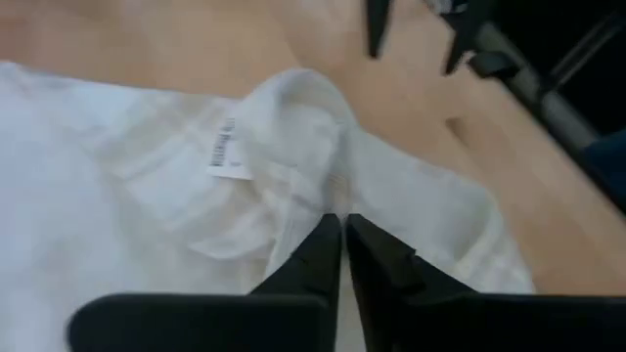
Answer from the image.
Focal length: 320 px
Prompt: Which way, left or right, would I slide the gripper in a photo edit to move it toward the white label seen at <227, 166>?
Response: left

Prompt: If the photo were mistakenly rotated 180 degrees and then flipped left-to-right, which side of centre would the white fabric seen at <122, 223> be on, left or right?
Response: left

